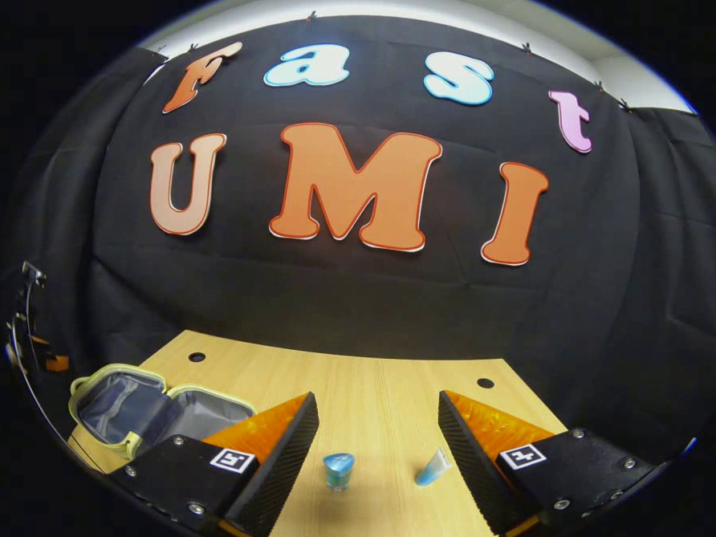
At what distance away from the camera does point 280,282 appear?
2.185ft

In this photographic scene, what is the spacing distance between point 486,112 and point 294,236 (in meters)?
0.626

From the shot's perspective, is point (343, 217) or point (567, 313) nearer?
point (343, 217)

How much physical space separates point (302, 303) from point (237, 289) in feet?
0.647

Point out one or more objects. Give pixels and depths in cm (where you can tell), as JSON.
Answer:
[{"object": "suitcase", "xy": [153, 404]}, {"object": "small blue bottle", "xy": [338, 471], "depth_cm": 23.7}, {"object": "counter", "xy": [370, 388], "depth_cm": 59.4}, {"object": "blue tube", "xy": [434, 467], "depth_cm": 27.2}]

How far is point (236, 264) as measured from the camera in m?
0.654

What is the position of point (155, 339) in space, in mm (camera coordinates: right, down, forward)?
(-805, 298, 751)

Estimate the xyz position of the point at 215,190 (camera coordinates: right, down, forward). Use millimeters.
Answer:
(-376, -237, 584)

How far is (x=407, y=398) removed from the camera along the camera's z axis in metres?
0.559

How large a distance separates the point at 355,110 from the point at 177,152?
0.523 meters

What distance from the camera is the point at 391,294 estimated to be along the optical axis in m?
0.664

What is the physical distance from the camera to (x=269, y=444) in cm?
8.3

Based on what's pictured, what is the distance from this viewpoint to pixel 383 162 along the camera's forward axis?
0.549 m

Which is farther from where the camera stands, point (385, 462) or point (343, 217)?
point (343, 217)

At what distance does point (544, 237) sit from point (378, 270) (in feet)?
1.625

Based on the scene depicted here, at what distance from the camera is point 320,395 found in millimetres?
555

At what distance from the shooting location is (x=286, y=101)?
20.19 inches

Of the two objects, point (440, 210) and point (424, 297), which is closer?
point (440, 210)
